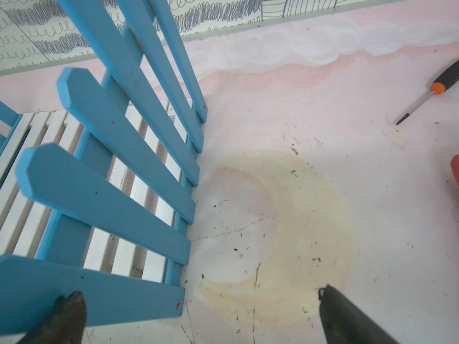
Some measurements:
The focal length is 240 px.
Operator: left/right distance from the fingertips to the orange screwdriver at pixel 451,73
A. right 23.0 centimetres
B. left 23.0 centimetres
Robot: A. right 23.0 centimetres
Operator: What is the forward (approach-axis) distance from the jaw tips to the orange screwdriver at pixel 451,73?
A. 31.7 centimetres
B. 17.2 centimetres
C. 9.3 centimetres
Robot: B. 17.2 centimetres
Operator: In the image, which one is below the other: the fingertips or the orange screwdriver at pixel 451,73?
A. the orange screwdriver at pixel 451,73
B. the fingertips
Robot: B. the fingertips
